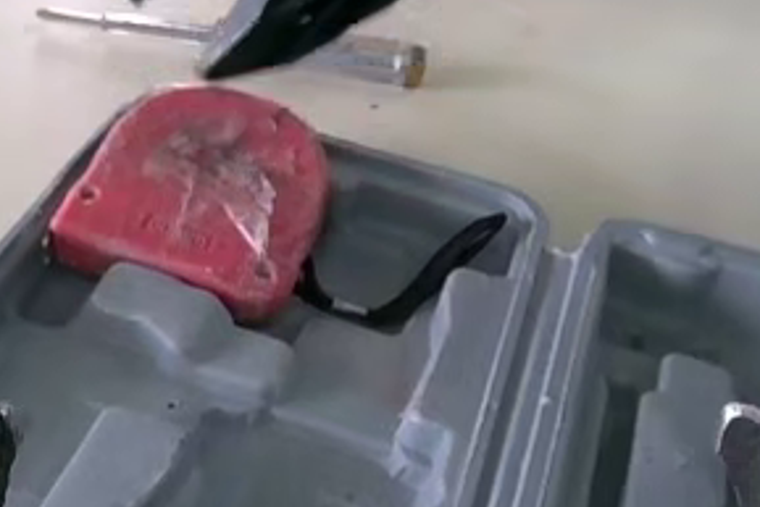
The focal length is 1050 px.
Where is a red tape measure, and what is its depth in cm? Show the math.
Location: (190, 200)
Edges: (89, 159), (318, 229)
Apparent size = √((318 - 89)² + (229 - 159)²) = 239 px
Real size ≈ 5.9 cm
Distance from the camera = focal length · real size / apparent size = 1050 · 5.9 / 239 = 25.9 cm
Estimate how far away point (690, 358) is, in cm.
23.4
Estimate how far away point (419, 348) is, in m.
0.245
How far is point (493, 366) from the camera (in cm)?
22.6
